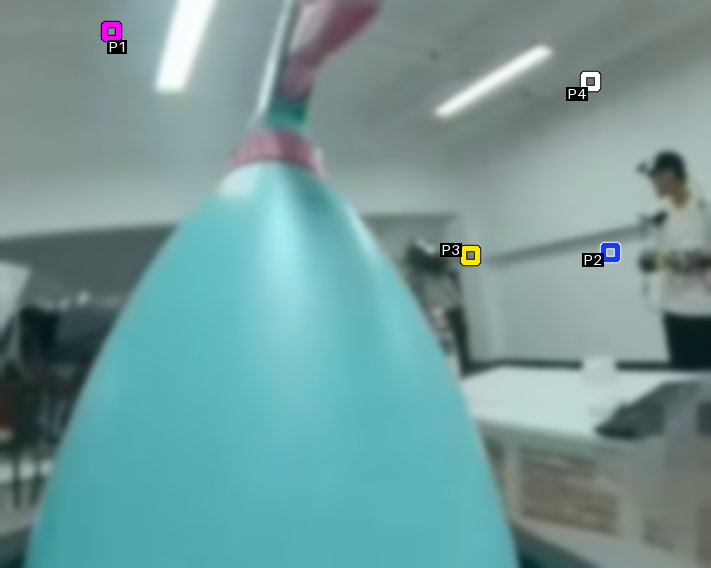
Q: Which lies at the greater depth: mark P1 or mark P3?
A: As for mark P1 and mark P3, the farther away is mark P3.
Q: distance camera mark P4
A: The camera is separated from mark P4 by 5.18m.
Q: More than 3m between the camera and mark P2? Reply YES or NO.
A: YES
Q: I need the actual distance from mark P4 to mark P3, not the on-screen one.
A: A string stretched from mark P4 to mark P3 would measure 3.31m.
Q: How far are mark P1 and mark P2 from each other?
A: A string stretched from mark P1 to mark P2 would measure 6.76m.
